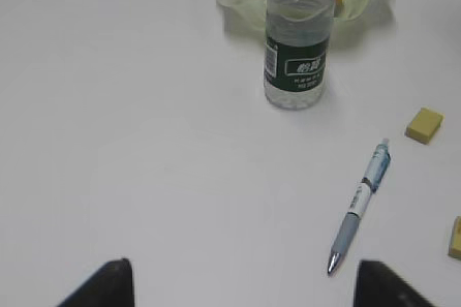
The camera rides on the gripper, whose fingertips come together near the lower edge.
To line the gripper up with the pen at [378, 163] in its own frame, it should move 4.9 inches right and 3.5 inches down.
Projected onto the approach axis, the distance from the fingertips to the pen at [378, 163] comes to 12.3 inches.
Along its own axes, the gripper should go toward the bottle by 2.1 inches right and 1.8 inches up.
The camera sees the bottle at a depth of 16.5 inches.
